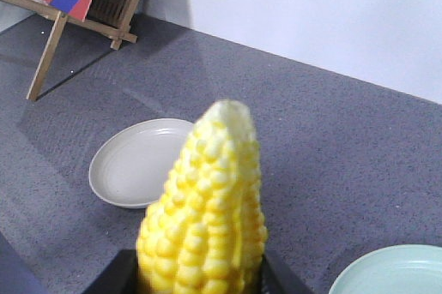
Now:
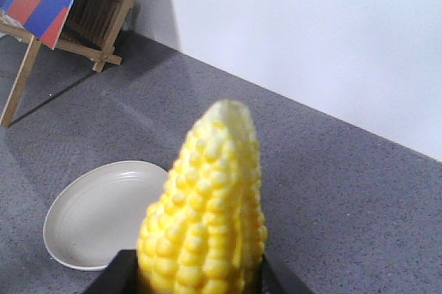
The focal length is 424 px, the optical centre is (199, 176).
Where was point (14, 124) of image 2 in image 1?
[41, 98]
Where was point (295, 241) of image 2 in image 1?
[318, 174]
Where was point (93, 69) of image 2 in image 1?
[111, 46]
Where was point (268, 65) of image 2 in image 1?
[280, 32]
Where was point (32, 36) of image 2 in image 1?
[58, 13]
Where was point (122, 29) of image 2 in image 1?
[135, 11]
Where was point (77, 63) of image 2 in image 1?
[96, 41]
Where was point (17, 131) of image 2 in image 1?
[44, 103]
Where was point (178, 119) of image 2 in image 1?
[199, 84]
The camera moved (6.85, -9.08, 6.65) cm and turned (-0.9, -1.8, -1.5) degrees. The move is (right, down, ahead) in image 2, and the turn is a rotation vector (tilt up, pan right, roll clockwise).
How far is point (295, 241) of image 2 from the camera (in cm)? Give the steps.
Same point in image 1: (318, 174)
Lens distortion: small
Without the rotation = (318, 174) rotated by (0.9, 1.8, 1.5) degrees = (333, 171)
Parallax in y = 171 - 241 = -70 px
Pixels from centre = 171 - 176 = -5 px
Depth = (focal length · move down - pixels from centre · move ahead) / parallax = (424 · (-9.08) - (-5) · 6.65) / (-70) = (-3849.92 - (-33.25)) / (-70) = -3816.67 / (-70) = 54.5 cm
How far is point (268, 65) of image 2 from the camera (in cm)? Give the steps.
Same point in image 1: (280, 32)
Lens distortion: small
Without the rotation = (280, 32) rotated by (0.9, 1.8, 1.5) degrees = (298, 26)
Parallax in y = 26 - 65 = -39 px
Pixels from centre = 26 - 176 = -150 px
Depth = (focal length · move down - pixels from centre · move ahead) / parallax = (424 · (-9.08) - (-150) · 6.65) / (-39) = (-3849.92 - (-997.5)) / (-39) = -2852.42 / (-39) = 73.1 cm
